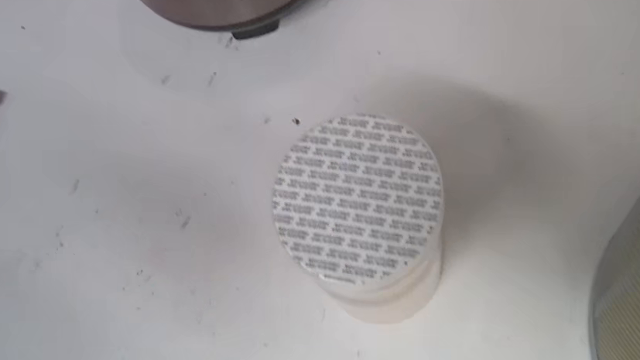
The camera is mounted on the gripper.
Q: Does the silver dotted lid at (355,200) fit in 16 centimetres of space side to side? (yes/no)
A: yes
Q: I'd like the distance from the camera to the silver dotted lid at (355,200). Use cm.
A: 24.9
